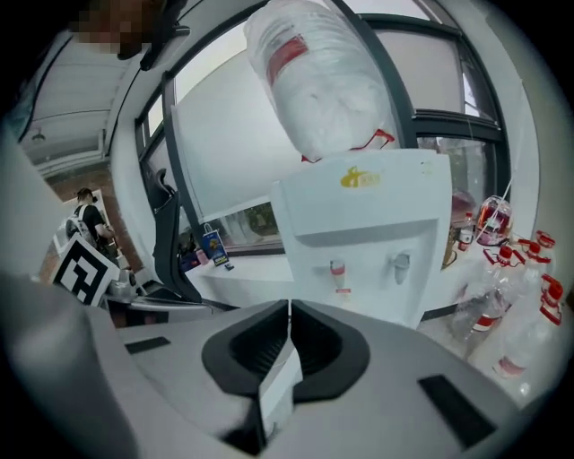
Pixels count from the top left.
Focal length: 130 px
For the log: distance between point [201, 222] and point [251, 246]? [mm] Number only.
597
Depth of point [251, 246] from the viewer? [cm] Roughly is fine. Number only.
105
